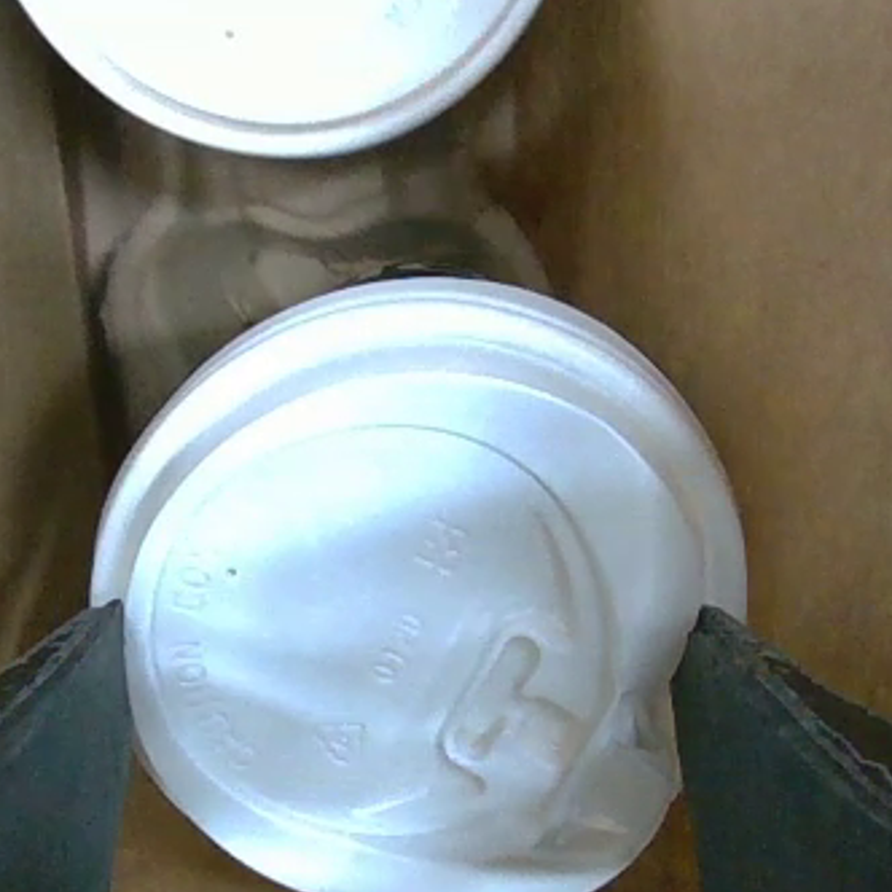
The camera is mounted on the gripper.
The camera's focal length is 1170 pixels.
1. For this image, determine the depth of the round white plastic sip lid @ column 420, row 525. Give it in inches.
5.5 inches
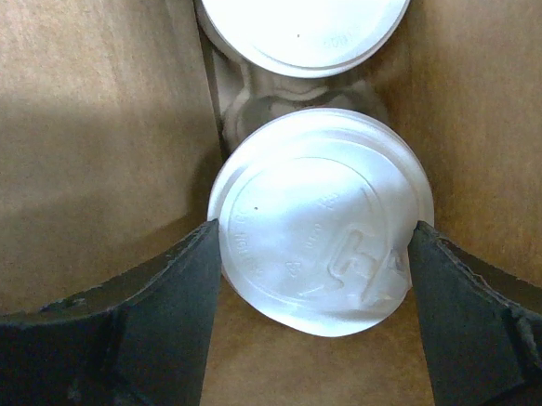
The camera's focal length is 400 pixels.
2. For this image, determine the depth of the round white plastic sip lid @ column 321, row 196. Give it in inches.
5.4 inches
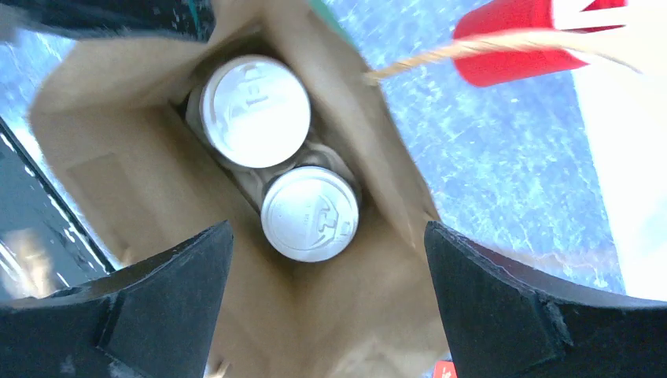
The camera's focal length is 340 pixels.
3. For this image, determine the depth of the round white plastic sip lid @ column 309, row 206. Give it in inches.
11.8 inches
